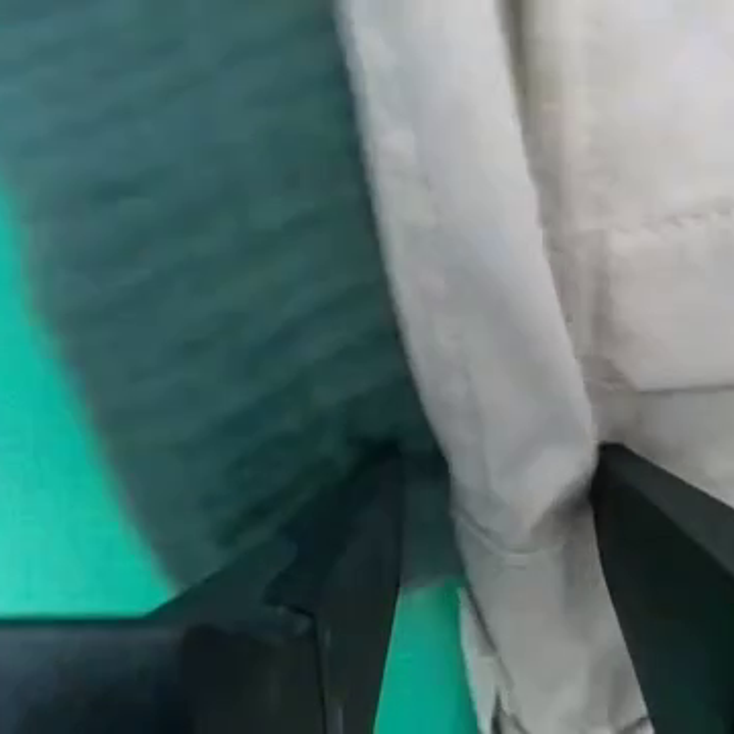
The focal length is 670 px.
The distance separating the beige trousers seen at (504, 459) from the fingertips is 1.0 cm.
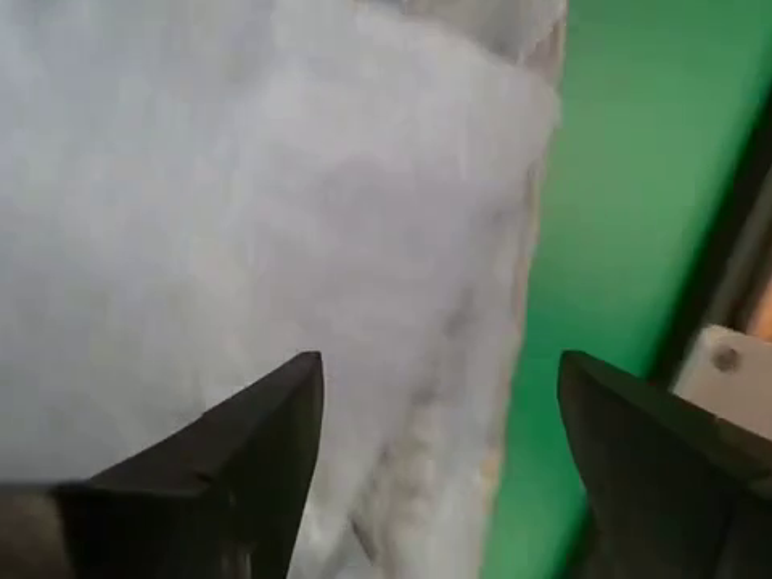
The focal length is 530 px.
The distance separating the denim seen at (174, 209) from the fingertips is 11.7 cm.
